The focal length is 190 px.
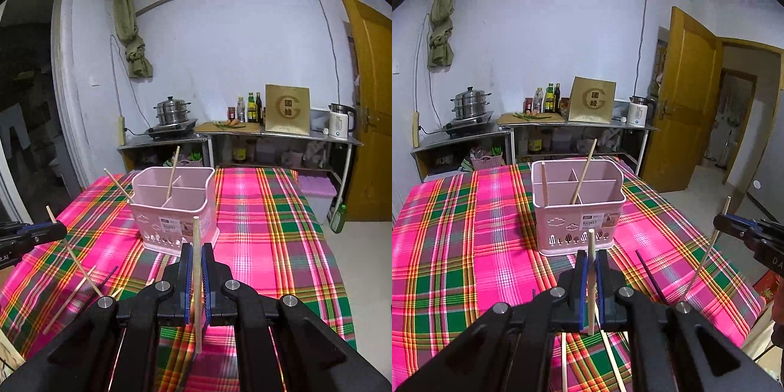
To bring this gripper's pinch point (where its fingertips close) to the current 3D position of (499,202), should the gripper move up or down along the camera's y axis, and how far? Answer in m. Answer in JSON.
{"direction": "up", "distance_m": 0.029}

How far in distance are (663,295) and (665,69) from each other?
1.578 meters

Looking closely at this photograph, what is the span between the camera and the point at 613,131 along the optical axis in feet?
4.919

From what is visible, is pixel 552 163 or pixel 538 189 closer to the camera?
pixel 538 189

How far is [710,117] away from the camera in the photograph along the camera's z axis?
1612 millimetres

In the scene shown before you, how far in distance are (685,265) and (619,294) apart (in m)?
0.322

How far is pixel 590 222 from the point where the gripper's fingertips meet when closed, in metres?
0.171

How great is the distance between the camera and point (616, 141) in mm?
1620

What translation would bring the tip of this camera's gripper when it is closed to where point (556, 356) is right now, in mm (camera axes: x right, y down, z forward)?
(-43, 166, 43)

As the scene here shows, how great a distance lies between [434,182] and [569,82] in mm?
1338

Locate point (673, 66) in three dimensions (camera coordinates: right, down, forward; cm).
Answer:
(69.7, -109.3, 114.4)

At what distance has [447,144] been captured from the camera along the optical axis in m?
0.889

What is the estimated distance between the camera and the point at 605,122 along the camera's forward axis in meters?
1.232

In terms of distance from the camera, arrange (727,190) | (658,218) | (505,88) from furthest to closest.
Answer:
1. (727,190)
2. (505,88)
3. (658,218)

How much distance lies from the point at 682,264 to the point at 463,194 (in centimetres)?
56.5

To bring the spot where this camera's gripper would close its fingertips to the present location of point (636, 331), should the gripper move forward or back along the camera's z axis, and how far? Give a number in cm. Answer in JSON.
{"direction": "back", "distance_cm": 7.6}

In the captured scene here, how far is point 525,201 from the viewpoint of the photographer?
439mm

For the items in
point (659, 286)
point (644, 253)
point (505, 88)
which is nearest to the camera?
point (659, 286)

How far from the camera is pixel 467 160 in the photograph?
1096 mm

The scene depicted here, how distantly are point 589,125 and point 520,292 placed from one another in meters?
1.110

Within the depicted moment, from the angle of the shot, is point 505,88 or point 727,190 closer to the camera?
point 505,88

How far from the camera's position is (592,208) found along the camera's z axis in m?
0.281

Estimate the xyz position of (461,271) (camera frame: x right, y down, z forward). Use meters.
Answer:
(-0.224, 0.129, 0.251)

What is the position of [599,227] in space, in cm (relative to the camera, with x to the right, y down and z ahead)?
(2.0, 5.4, 31.3)

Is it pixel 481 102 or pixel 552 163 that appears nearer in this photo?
pixel 552 163

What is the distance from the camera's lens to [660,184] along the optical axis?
6.086 ft

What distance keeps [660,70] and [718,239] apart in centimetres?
151.7
